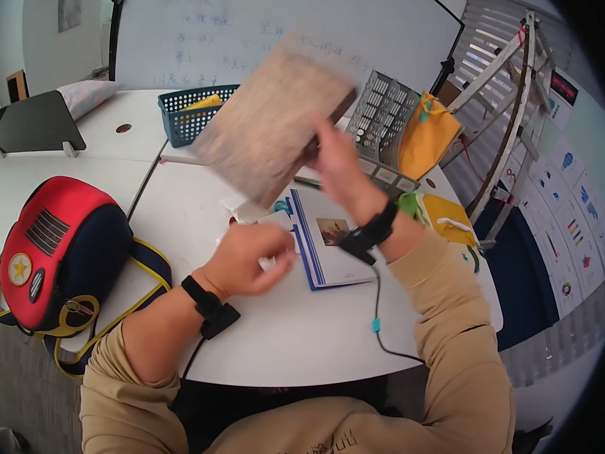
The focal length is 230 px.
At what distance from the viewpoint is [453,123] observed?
19.50 inches

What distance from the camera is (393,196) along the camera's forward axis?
0.686 m

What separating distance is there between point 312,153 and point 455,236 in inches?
18.00

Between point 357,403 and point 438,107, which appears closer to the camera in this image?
point 357,403

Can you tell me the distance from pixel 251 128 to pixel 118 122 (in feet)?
2.121

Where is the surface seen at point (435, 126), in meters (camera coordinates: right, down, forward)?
(0.418, -0.298, 0.578)

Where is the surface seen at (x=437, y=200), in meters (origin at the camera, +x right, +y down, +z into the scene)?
(0.394, -0.071, 0.588)

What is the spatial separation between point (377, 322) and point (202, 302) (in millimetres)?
305

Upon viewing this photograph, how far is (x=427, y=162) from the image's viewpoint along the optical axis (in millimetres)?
601

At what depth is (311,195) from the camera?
1.846 ft

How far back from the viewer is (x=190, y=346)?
28.8 cm

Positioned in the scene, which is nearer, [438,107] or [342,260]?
[342,260]

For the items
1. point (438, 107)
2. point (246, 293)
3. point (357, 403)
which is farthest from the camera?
point (438, 107)

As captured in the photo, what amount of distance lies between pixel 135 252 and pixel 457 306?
552mm

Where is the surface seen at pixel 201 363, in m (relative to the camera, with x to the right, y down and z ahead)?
(-0.154, 0.221, 0.299)

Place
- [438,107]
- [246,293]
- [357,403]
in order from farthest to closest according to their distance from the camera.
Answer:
1. [438,107]
2. [357,403]
3. [246,293]

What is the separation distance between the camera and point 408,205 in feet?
1.934

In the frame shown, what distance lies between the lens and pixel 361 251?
0.351 m

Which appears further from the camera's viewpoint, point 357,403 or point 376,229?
point 357,403

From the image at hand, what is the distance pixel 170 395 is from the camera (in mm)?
234

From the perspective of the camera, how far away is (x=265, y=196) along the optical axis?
34.1 centimetres

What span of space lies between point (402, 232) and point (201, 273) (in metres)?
0.301

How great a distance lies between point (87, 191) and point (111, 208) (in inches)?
3.89
